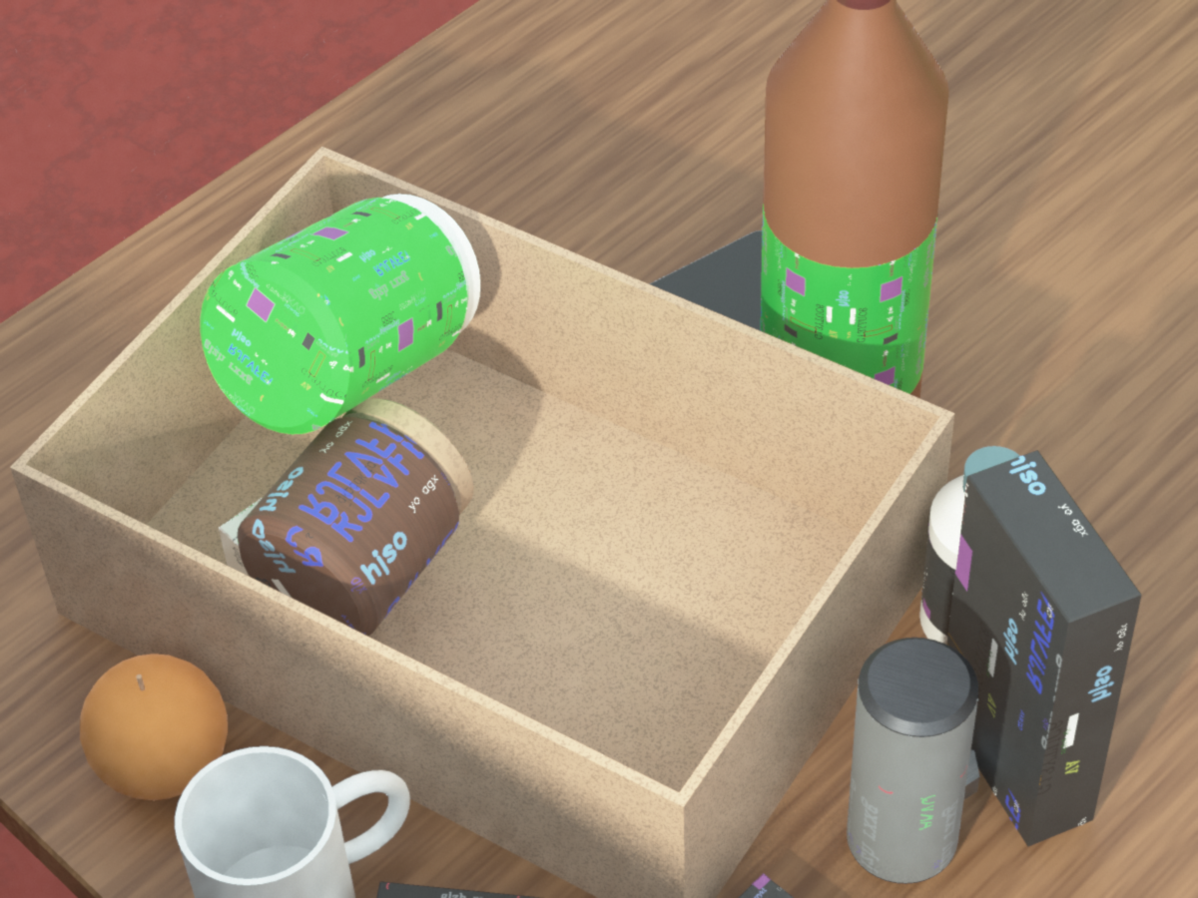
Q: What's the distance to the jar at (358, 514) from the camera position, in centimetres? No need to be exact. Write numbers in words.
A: one hundred twenty-four centimetres
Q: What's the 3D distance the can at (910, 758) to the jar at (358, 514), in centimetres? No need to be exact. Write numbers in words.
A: twenty-nine centimetres
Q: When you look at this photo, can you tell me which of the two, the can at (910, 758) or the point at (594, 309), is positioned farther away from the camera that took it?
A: the point at (594, 309)
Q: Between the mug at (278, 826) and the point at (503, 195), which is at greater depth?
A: the point at (503, 195)
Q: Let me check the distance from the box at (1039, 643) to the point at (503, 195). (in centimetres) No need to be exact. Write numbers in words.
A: fifty-three centimetres
